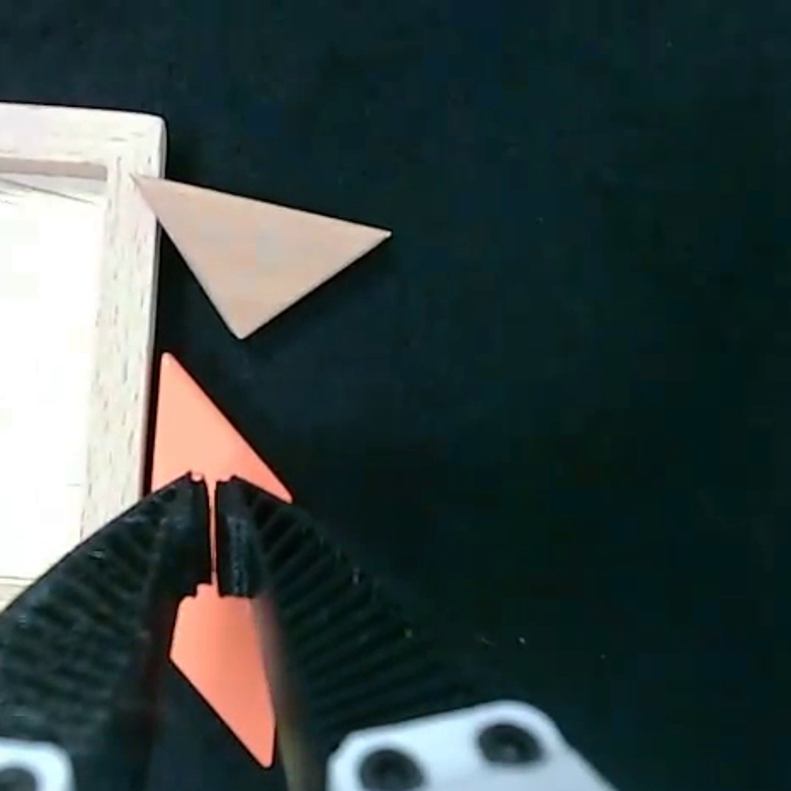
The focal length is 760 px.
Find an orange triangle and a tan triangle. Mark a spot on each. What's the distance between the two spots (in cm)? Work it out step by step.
Orange triangle: pixel (203, 436), depth ~ 14.8 cm
Tan triangle: pixel (250, 245), depth ~ 14.8 cm
Offset across the image ~ 3.8 cm
Depth offset = 14.8 - 14.8 = 0.0 cm
Total distance = sqrt(offset across the image**2 + depth offset**2) = sqrt(3.8**2 + 0.0**2) = 3.8 cm
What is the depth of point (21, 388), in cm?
14.4
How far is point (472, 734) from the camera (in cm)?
7.9
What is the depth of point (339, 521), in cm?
14.9
